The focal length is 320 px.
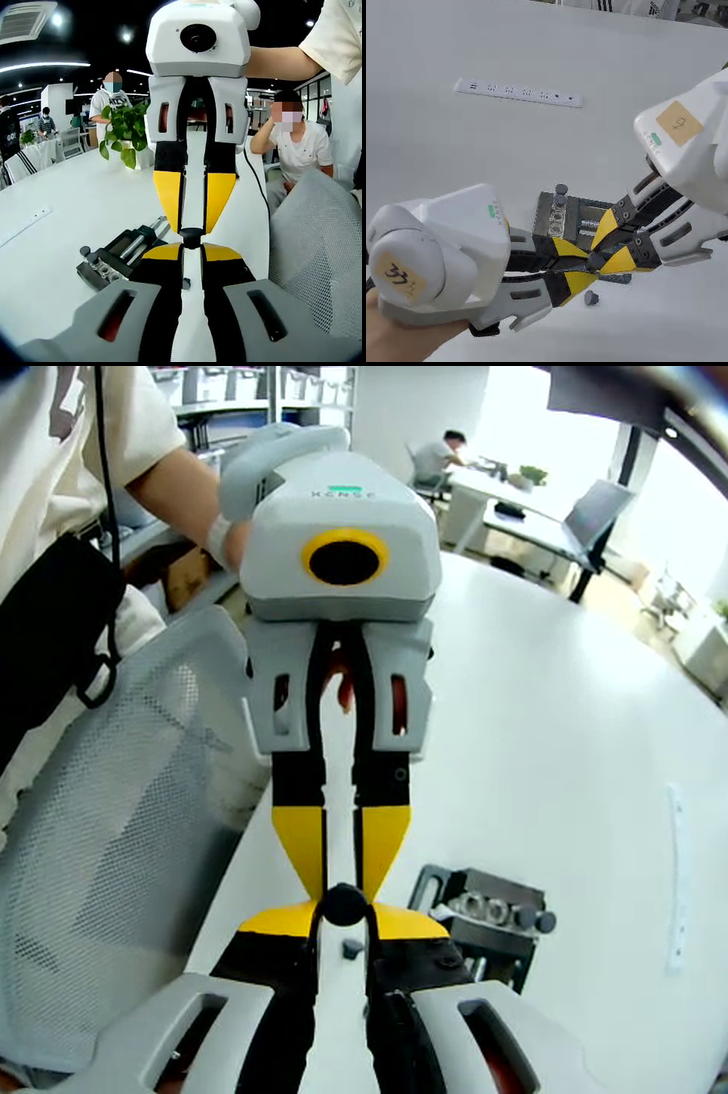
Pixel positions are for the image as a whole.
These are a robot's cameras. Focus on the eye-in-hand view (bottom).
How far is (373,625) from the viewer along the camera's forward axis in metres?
0.14

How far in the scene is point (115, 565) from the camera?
0.17 m

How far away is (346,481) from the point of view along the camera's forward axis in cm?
8.2

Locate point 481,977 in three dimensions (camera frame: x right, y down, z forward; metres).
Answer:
(0.099, 0.190, 0.186)

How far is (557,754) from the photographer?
1.186 feet

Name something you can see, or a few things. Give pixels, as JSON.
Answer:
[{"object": "grey mesh chair", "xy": [92, 868]}]

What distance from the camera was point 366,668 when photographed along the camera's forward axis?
140 mm

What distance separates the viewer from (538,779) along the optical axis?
33.7 centimetres

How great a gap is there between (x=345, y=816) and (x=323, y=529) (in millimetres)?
252

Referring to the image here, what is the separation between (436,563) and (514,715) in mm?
334

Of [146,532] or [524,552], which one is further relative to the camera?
[524,552]

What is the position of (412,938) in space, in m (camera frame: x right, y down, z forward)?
(0.015, 0.058, 0.076)

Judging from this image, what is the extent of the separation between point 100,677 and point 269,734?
152mm

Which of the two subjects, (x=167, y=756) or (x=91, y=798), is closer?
(x=91, y=798)

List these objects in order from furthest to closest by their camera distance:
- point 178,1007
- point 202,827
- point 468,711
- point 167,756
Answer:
point 468,711
point 202,827
point 167,756
point 178,1007

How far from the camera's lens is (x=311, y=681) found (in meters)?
0.14

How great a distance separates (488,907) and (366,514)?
0.26 meters

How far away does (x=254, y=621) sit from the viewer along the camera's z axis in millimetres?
132
